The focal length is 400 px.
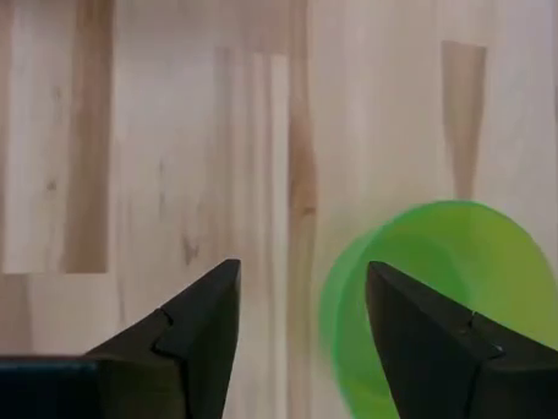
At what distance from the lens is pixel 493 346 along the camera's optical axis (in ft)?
0.204

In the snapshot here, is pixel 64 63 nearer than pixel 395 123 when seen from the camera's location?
Yes

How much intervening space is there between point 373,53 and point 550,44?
130mm

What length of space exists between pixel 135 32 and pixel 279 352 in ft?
0.593

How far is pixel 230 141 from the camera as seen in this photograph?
0.683 feet

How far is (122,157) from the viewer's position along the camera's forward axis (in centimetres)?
19.5

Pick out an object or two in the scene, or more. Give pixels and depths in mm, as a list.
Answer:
- green bowl (480, 264): 231 mm

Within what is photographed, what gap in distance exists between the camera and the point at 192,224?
0.662 ft

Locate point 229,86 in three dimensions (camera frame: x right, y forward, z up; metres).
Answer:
(-0.026, 0.209, 0.065)

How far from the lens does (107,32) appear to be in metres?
0.195

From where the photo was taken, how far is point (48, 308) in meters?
0.184

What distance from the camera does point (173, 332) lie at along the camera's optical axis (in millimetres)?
66

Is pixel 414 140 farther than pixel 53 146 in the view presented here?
Yes

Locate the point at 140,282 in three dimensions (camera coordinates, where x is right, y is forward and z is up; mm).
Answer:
(-69, 194, -36)

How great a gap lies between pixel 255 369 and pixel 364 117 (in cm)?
15.1

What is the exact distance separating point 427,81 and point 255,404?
20.8 cm

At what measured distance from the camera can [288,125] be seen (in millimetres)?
216
